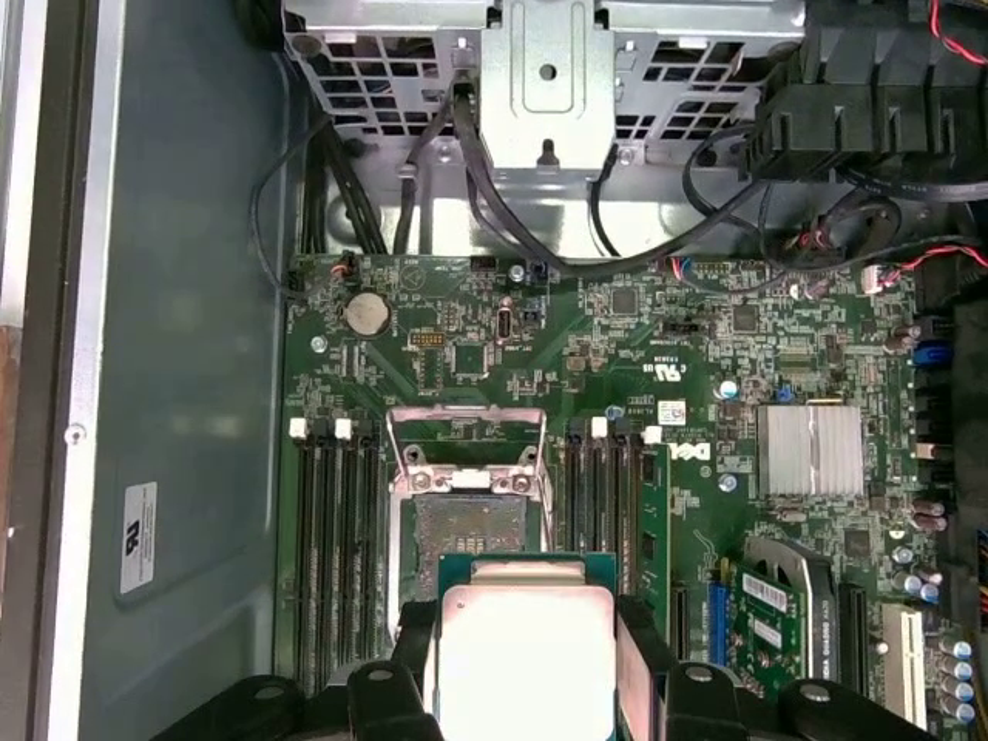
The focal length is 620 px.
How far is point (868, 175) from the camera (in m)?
0.231
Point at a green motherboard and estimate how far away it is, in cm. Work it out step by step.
Location: (636, 378)
Endpoints: (281, 473), (915, 477)
Size in the image = √((915 - 281)² + (477 - 473)²) = 634 px
Actual size ≈ 29.9 cm
Distance from the camera = focal length × actual size / size in the image = 620 × 29.9 / 634 = 29.2 cm
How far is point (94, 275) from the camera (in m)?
0.143
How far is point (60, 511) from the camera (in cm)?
13.9
